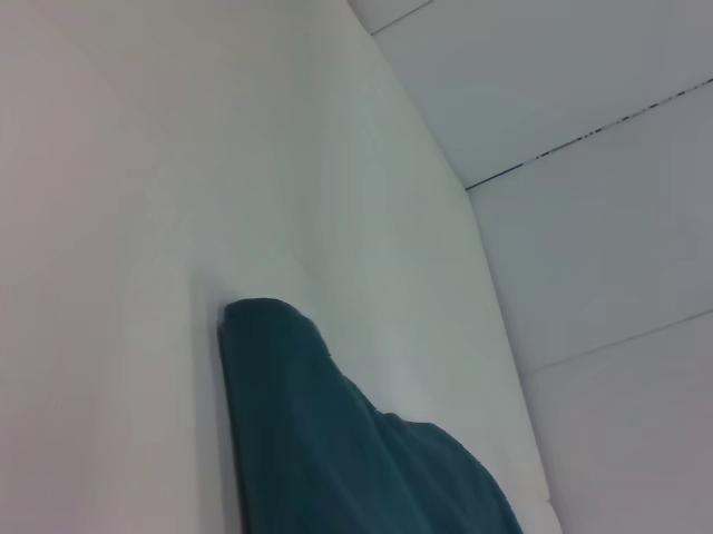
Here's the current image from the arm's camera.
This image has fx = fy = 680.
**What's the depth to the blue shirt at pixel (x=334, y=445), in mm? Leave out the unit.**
312

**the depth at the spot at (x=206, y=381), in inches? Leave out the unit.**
12.3

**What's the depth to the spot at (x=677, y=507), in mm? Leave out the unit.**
806

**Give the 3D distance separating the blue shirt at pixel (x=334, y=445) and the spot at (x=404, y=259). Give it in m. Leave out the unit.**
0.404

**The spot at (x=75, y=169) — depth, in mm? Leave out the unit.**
288

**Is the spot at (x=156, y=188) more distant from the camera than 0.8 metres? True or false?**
false

